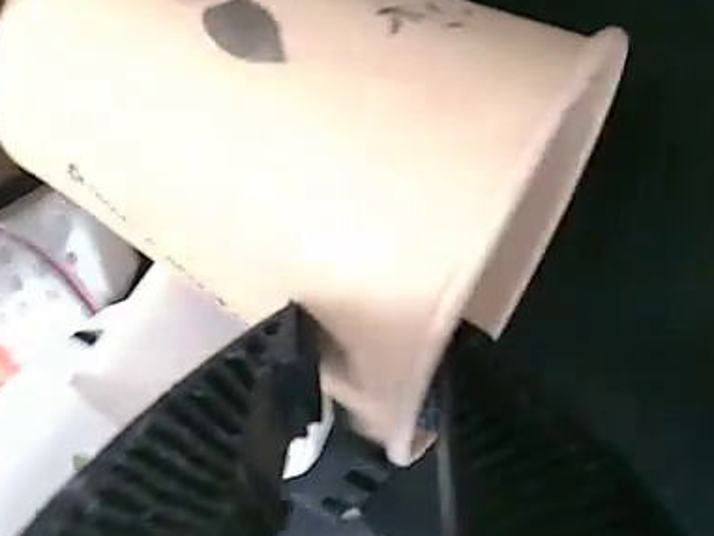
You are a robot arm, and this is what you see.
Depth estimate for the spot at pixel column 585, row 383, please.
around 204 millimeters

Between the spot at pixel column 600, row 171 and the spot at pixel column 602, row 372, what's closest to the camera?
the spot at pixel column 600, row 171

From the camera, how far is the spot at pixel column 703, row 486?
around 213 millimeters

